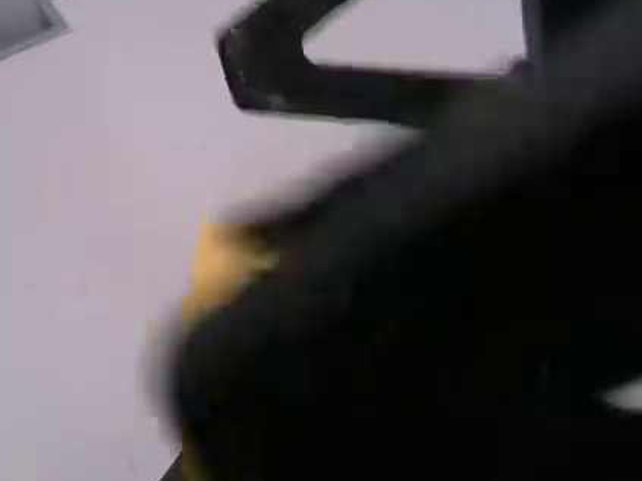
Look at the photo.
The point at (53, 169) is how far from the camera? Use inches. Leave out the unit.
12.4
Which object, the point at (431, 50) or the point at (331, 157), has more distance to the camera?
point at (431, 50)
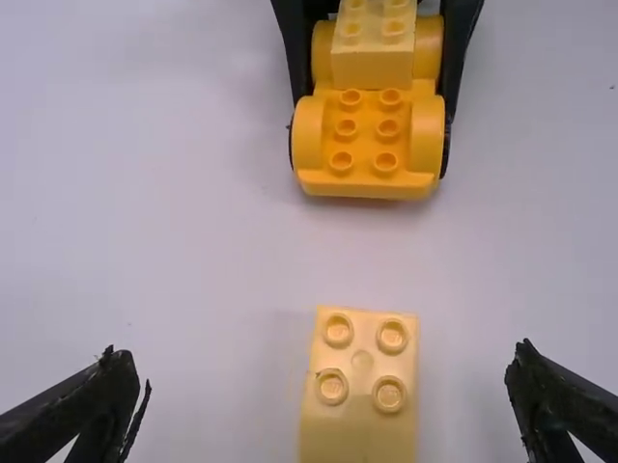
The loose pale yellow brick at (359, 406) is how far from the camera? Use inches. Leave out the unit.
4.1
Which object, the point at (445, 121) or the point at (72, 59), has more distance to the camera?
point at (72, 59)
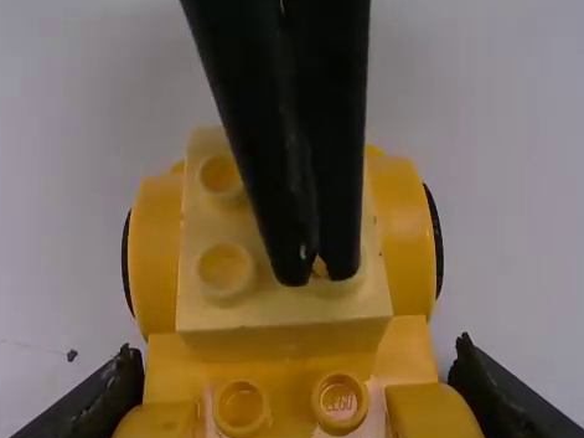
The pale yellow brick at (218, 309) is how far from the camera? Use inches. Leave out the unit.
2.9
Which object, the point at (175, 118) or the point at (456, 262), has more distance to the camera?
point at (175, 118)
